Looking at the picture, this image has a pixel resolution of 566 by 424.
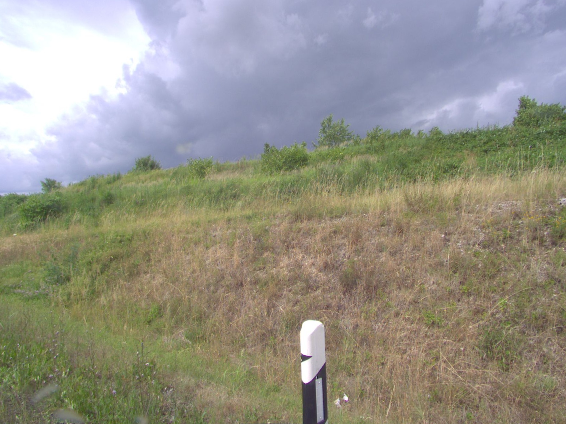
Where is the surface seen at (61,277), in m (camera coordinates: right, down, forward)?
(-5.48, 1.56, 8.35)

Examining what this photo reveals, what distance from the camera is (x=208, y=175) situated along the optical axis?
74.3ft

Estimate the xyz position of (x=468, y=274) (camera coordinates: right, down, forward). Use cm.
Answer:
(264, 86, 508)

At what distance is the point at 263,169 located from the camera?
69.7 feet

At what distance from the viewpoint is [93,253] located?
9553 millimetres

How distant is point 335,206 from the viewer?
8987mm

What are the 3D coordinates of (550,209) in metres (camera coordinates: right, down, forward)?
(4.21, -0.03, 5.66)

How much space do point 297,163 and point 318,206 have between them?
13681mm

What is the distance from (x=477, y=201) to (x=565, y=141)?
13.9 metres

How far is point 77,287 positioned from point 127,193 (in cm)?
1571

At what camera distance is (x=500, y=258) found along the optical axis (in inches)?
206

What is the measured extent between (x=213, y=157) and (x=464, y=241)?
22014mm

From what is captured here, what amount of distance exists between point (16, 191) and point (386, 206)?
63.9 meters

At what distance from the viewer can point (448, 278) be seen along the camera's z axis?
5.16m

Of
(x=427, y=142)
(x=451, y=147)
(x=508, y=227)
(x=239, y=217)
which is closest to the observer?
(x=508, y=227)

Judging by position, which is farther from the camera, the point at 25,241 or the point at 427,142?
the point at 427,142

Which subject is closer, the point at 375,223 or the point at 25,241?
the point at 375,223

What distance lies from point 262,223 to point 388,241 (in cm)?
290

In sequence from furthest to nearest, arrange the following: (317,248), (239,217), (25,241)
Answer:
(25,241) → (239,217) → (317,248)

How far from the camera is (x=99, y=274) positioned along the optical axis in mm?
8698

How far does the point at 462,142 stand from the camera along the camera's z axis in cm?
1943

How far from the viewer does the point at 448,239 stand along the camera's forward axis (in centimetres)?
591

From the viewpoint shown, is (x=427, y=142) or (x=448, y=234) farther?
(x=427, y=142)
